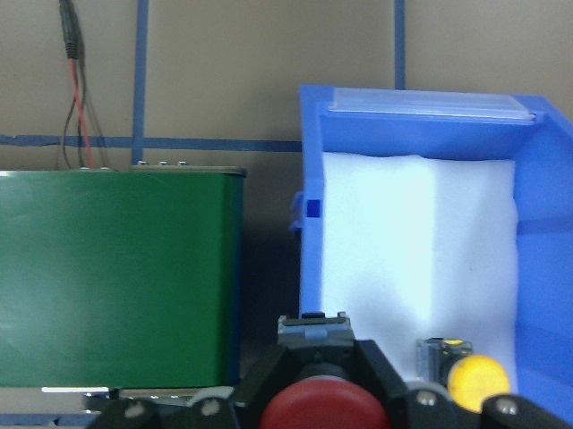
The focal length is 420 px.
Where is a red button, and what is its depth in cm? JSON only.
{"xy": [313, 402], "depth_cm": 12.2}
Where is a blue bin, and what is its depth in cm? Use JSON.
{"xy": [520, 129], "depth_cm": 32.1}
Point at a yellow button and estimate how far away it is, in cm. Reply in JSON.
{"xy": [478, 377], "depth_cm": 25.7}
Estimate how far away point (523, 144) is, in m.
0.34
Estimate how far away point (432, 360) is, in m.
0.30
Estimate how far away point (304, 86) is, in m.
0.33
